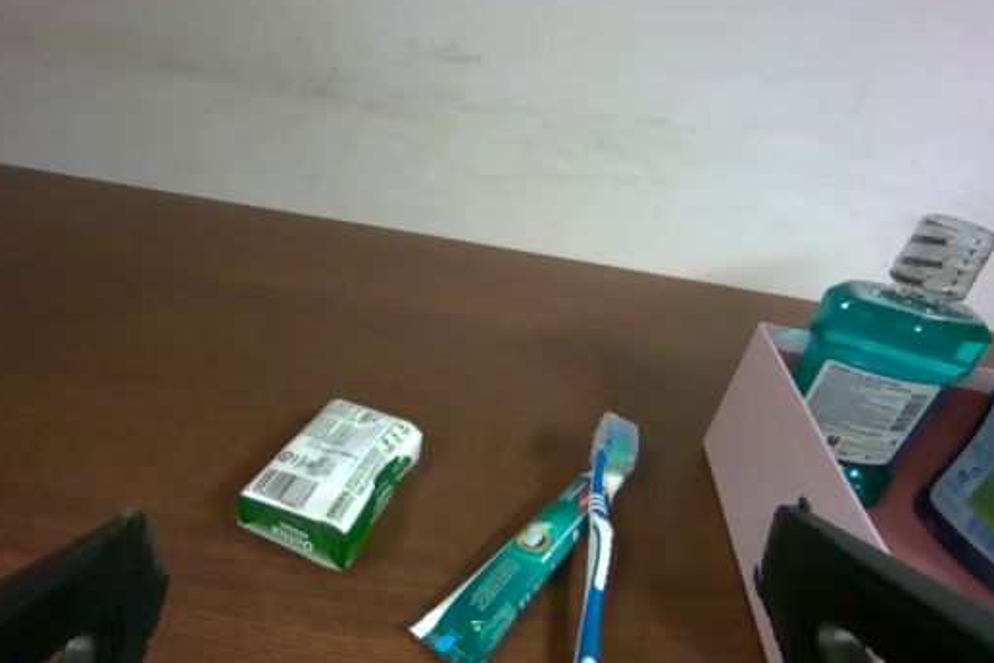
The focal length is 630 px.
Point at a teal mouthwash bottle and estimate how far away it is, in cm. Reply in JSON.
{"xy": [898, 346], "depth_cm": 30.7}
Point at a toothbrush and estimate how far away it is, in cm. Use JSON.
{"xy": [616, 442], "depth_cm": 34.3}
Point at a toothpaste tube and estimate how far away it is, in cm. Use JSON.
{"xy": [462, 627], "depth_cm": 25.7}
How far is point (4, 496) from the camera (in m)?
0.29
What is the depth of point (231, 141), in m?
0.59
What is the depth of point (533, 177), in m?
0.59
